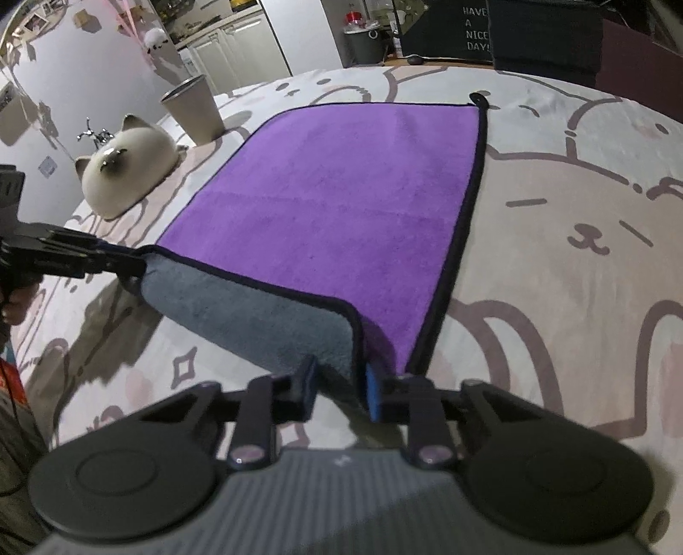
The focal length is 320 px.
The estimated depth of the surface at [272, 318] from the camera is 0.194m.
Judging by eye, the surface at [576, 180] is 0.208m from the camera.
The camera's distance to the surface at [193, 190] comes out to 0.356m.
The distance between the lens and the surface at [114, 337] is 0.256m.
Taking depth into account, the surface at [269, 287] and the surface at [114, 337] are 0.189m apart.
